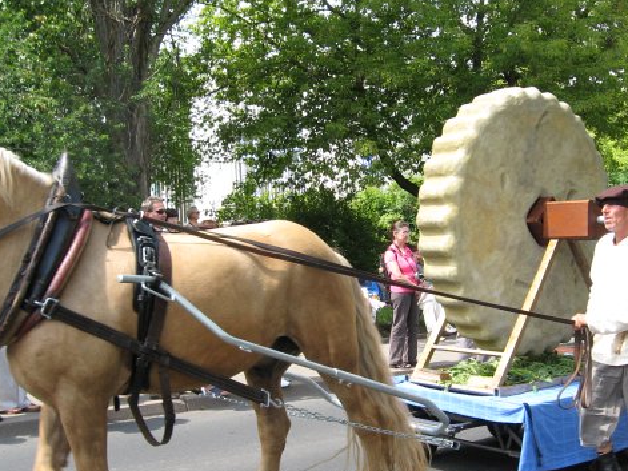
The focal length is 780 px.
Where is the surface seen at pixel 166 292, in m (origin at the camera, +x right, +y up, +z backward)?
(-0.66, -0.26, -3.51)

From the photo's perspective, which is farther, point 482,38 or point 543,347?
point 482,38

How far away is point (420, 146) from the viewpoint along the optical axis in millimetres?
15212

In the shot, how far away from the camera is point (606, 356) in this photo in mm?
4637

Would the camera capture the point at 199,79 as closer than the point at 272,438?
No

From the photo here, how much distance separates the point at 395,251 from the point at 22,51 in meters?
6.15

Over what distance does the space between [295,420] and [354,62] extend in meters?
9.35

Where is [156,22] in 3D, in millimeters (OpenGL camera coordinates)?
(-2630, 3568, -13195)

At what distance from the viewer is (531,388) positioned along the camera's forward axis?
5.23 meters

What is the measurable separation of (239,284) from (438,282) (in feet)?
5.39

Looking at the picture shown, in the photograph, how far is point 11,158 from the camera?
3.59 meters

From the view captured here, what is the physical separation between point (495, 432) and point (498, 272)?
106cm

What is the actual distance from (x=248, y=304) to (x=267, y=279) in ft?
0.58

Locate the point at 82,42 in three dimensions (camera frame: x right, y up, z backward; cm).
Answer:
(-369, 307, -1256)

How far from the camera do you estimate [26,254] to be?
3452 millimetres

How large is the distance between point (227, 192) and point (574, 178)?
14657 millimetres

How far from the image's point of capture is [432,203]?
16.6 feet

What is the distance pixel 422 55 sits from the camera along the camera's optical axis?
14.4m

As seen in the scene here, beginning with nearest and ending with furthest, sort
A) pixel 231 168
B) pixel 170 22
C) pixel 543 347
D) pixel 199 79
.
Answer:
1. pixel 543 347
2. pixel 170 22
3. pixel 199 79
4. pixel 231 168

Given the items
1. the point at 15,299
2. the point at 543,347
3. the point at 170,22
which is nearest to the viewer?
the point at 15,299

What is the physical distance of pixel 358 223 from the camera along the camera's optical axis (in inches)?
658

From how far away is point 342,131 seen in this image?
48.4ft

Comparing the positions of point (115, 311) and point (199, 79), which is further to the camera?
point (199, 79)
